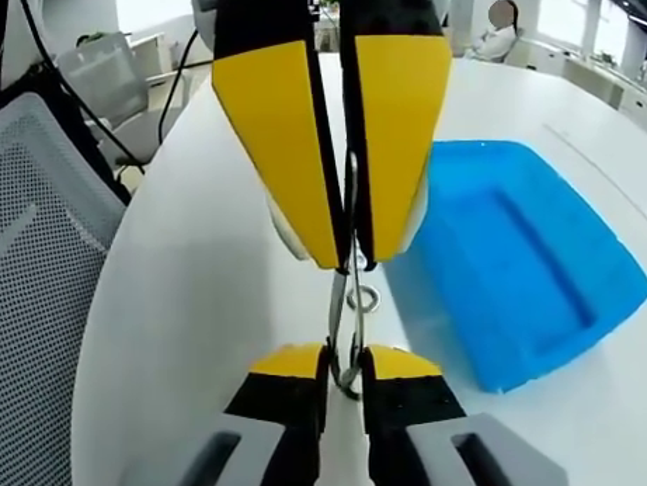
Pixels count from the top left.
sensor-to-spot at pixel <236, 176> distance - 10 inches
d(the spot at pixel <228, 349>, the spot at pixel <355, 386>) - 3 inches
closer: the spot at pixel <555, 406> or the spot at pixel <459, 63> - the spot at pixel <555, 406>
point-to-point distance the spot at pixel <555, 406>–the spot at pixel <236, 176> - 12 inches
